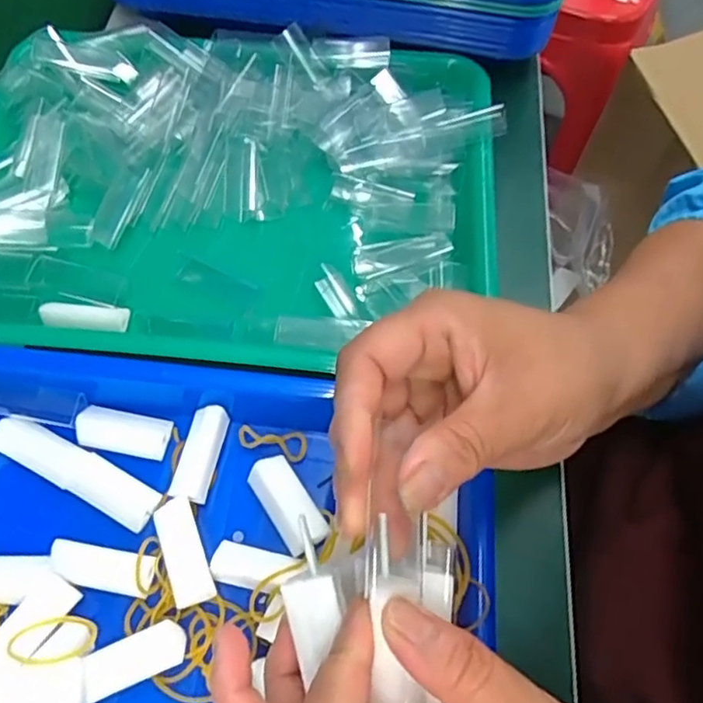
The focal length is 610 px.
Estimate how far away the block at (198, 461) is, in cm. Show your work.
Endpoints: (217, 404), (186, 498)
True size ≈ 4.9 cm
Size in pixels = √((217 − 186)² + (498 − 404)²) = 99 px
Depth = focal length × true size ÷ size in pixels = 610 × 4.9 ÷ 99 = 30.2 cm
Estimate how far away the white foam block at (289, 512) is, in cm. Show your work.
Endpoints: (264, 458), (317, 543)
True size ≈ 4.8 cm
Size in pixels = √((317 − 264)² + (543 − 458)²) = 100 px
Depth = focal length × true size ÷ size in pixels = 610 × 4.8 ÷ 100 = 29.3 cm
